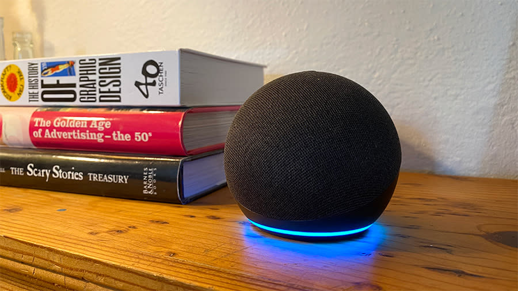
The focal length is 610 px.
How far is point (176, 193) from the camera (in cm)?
43.8
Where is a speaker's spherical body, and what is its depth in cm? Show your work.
Position in the image: (312, 156)
Endpoints: (224, 152), (400, 159)
Span in pixels = √((400 - 224)² + (159 - 152)²) = 176 px
True span ≈ 9.9 cm
Depth = focal length · true span / span in pixels = 610 · 9.9 / 176 = 34.3 cm
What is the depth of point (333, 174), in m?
0.33
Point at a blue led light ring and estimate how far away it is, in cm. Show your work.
Position in the image: (309, 233)
Endpoints: (250, 221), (372, 225)
Span in pixels = √((372 - 250)² + (225 - 221)²) = 122 px
True span ≈ 7.1 cm
Depth = focal length · true span / span in pixels = 610 · 7.1 / 122 = 35.5 cm
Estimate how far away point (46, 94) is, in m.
0.51
